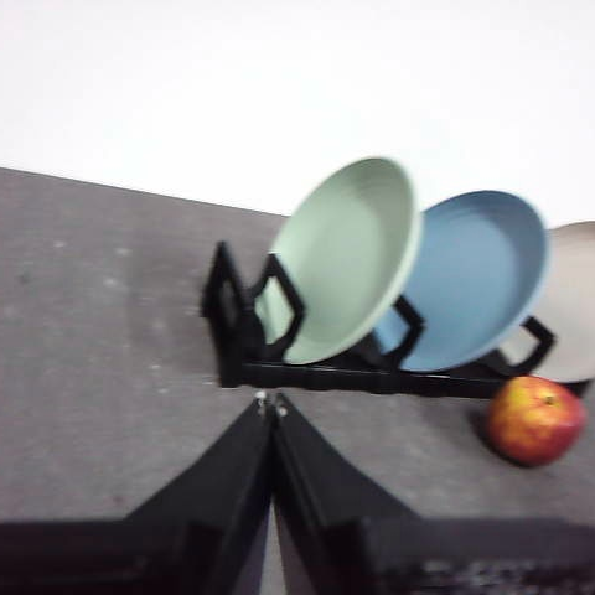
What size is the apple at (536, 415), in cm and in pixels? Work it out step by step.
Real size ≈ 7.5 cm
Edge pixels: (514, 460), (553, 382)
Apparent size = √((553 - 514)² + (460 - 382)²) = 87 px
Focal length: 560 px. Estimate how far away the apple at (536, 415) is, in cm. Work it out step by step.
Depth = focal length × real size / apparent size = 560 × 7.5 / 87 = 48.3 cm
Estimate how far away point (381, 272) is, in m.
0.466
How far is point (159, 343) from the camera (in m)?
0.492
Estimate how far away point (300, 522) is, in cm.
8.8
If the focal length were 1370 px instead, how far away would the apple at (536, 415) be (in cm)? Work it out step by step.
Depth = focal length × real size / apparent size = 1370 × 7.5 / 87 = 118.1 cm
